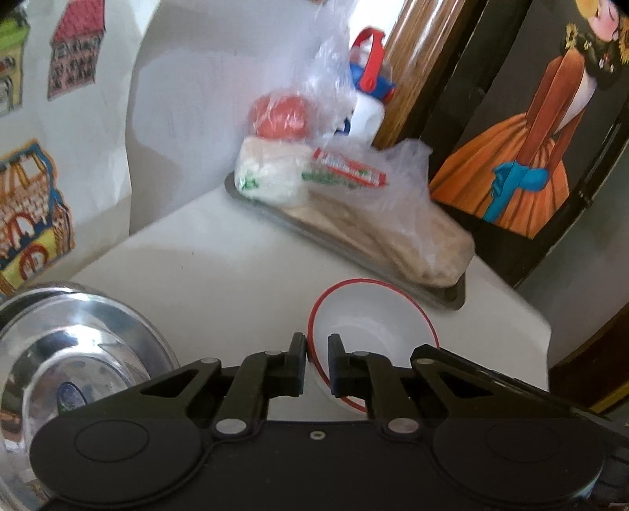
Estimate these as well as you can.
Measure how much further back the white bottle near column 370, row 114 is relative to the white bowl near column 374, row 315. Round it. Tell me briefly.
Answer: Estimated 14cm.
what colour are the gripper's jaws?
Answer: They're black.
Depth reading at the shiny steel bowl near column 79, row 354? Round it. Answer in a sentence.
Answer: It's 14cm away.
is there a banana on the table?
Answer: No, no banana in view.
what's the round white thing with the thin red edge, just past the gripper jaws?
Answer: It's a bowl.
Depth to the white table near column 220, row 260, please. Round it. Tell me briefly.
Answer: Close to 25cm.
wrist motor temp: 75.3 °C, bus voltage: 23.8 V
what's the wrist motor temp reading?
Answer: The wrist motor is at 75.3 °C.
